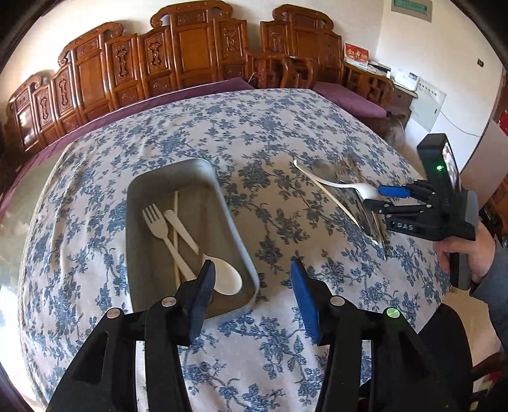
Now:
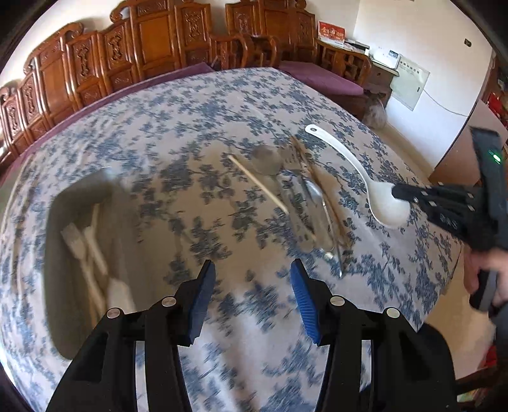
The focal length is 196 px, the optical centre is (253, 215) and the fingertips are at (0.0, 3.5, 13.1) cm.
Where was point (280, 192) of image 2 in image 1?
[338, 196]
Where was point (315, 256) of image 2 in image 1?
[366, 243]
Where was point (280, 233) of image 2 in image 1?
[341, 225]
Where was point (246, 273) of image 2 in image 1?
[321, 251]
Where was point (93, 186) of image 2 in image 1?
[178, 174]
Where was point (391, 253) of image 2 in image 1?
[416, 246]
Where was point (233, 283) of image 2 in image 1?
[313, 258]
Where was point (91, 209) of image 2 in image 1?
[172, 195]
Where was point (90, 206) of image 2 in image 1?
[169, 192]
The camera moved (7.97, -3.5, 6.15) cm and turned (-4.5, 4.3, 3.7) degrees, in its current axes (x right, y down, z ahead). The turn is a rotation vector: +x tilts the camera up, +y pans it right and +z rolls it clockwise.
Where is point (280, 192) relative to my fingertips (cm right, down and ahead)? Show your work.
Same point in image 1: (338, 196)
Lens distortion: too large to triangulate
Estimated depth ≈ 24.8 cm
Right of the camera = (x − centre x) × depth ÷ focal length = (280 − 253) × 24.8 ÷ 196 = 3.4 cm
Down from the camera = (y − centre y) × depth ÷ focal length = (192 − 215) × 24.8 ÷ 196 = -2.9 cm
Offset = (right, down, depth) − fingertips = (3.4, -2.9, 24.8) − (0.0, 3.5, 13.1) = (3.4, -6.4, 11.7) cm
Between the fingers? no
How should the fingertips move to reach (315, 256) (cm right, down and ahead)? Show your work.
Same point in image 1: (366, 243)
Lens distortion: large, but it mostly cancels out here
With the camera's turn undone = (366, 243) rotated by (4.5, -4.3, -3.7) degrees = (348, 220)
Shift in y = 220 − 256 = -36 px
Pixels from centre = 220 − 215 = 5 px
Depth = (focal length × move down − pixels from centre × move ahead) ÷ shift = (196 × (-3.5) − 5 × 6.15) ÷ (-36) = (-686 − 30.75) ÷ (-36) = -716.75 ÷ (-36) = 19.9 cm
Right of the camera ≈ 6.6 cm
Down from the camera ≈ 4.4 cm
Offset = (right, down, depth) − fingertips = (6.6, 4.4, 19.9) − (0.0, 3.5, 13.1) = (6.6, 0.9, 6.8) cm
Between the fingers? no
